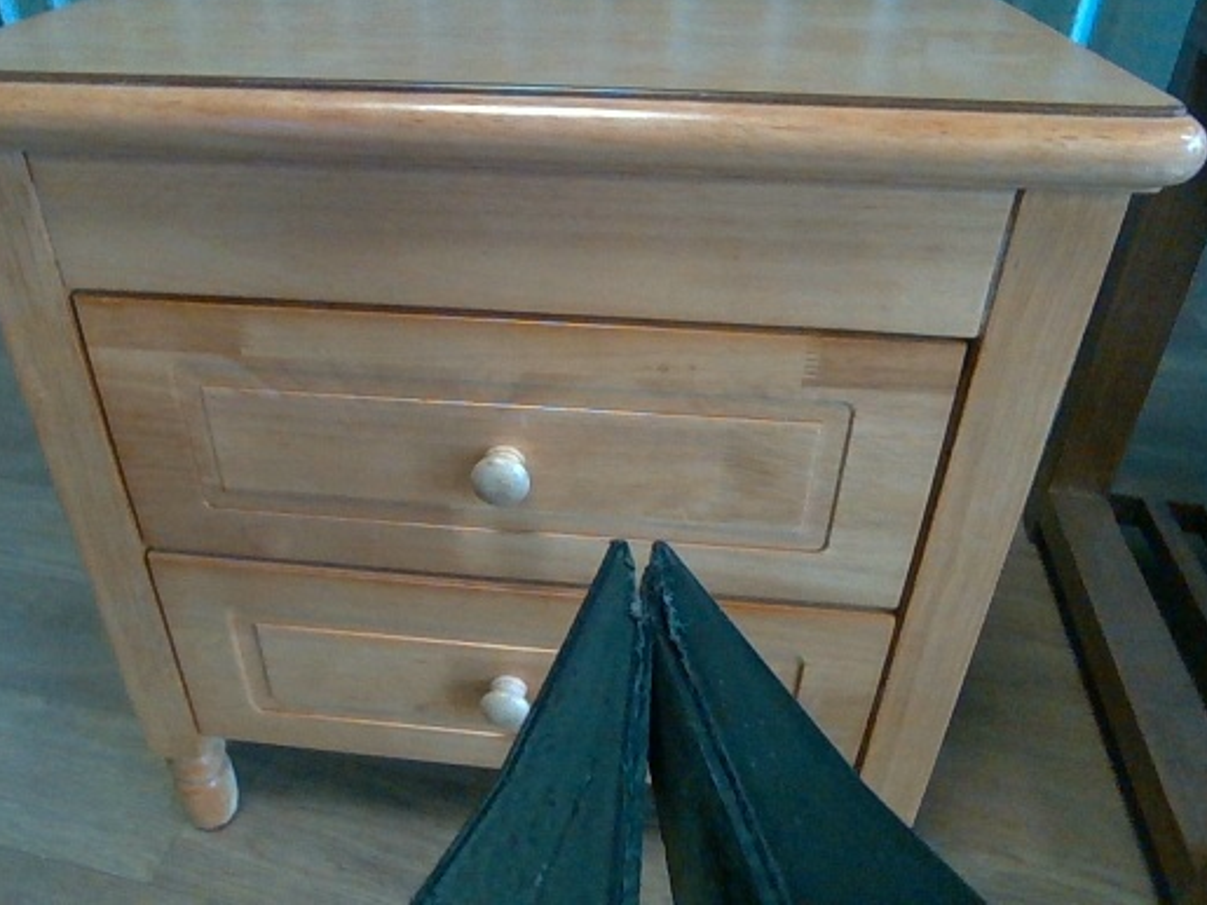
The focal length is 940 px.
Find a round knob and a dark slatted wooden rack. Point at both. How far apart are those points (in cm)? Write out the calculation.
Round knob: pixel (498, 474), depth ≈ 39.5 cm
Dark slatted wooden rack: pixel (1173, 627), depth ≈ 72.3 cm
Gap across the image ≈ 53.8 cm
Depth gap = 72.3 - 39.5 = 32.8 cm
Distance = √(gap across the image² + depth gap²) = √(53.8² + 32.8²) = 63.0 cm
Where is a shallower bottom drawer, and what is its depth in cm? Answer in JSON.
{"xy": [378, 671], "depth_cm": 50.3}
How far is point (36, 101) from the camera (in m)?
0.33
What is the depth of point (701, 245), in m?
0.35
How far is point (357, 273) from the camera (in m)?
0.37
